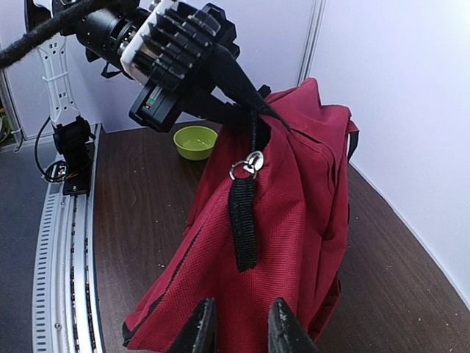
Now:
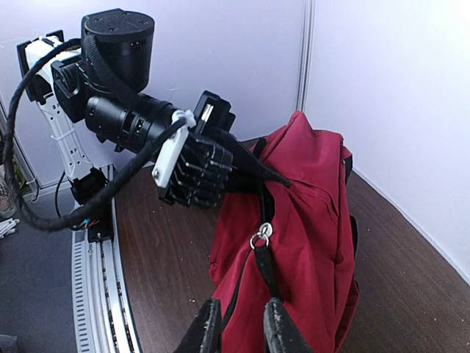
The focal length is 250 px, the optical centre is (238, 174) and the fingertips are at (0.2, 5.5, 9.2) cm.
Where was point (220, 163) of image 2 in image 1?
[202, 21]
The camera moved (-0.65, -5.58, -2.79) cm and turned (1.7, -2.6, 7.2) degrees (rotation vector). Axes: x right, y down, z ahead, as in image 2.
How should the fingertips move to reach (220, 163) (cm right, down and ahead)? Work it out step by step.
Same point in image 1: (202, 21)
Lens distortion: too large to triangulate
Depth by eye ≈ 12.5 cm
Right of the camera = (x - centre x) · depth / focal length = (220 - 238) · 12.5 / 250 = -0.9 cm
Down from the camera = (y - centre y) · depth / focal length = (163 - 174) · 12.5 / 250 = -0.6 cm
Offset = (right, down, depth) - fingertips = (-0.9, -0.6, 12.5) - (0.2, 5.5, 9.2) = (-1.1, -6.1, 3.3) cm
Is that point where the fingertips would close? no
